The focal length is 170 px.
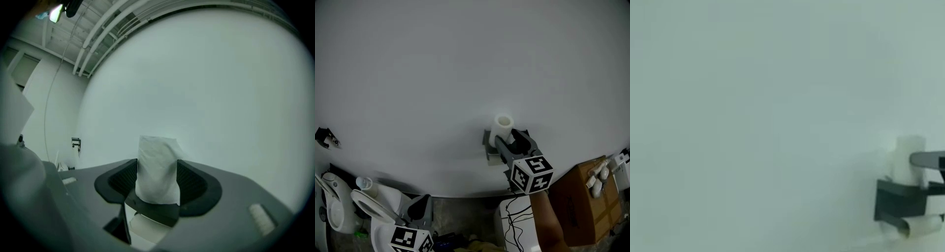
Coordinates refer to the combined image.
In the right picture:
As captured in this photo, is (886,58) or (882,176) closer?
(882,176)

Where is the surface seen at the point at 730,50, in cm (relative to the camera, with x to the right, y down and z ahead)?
(-10.9, -14.2, 33.7)

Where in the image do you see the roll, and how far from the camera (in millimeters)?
[904, 171], 273 millimeters

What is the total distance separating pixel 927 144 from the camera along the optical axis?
35.1 cm

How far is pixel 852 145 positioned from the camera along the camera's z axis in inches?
12.93

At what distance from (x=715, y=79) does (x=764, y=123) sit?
12.0 cm

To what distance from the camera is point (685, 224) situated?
0.275 m

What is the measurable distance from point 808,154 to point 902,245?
1.095ft

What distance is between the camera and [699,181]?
0.292 m

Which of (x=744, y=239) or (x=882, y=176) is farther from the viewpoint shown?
(x=882, y=176)

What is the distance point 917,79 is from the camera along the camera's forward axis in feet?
1.241

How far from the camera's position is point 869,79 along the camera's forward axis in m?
0.358

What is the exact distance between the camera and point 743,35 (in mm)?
345

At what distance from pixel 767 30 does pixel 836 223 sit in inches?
16.00

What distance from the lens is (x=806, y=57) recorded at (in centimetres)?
34.9

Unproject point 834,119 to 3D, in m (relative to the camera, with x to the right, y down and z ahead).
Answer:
(0.090, -0.015, 0.334)

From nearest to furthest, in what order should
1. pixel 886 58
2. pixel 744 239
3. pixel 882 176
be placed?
pixel 744 239, pixel 882 176, pixel 886 58

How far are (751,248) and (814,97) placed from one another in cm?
30.6
